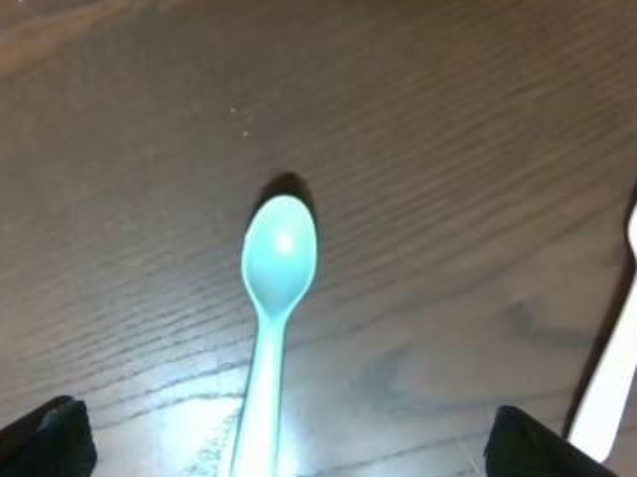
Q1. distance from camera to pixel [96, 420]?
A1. Its depth is about 10.5 in.

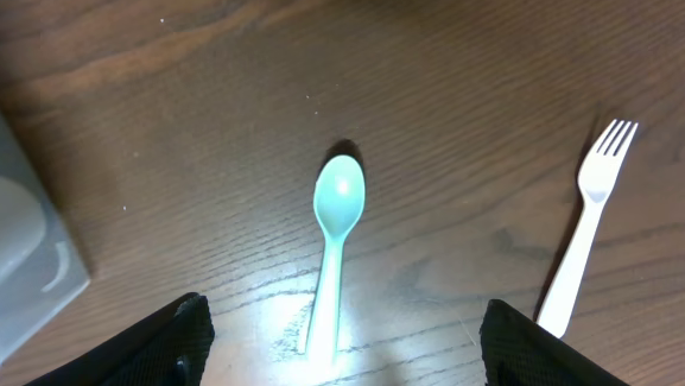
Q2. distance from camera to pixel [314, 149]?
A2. Its depth is about 9.9 in.

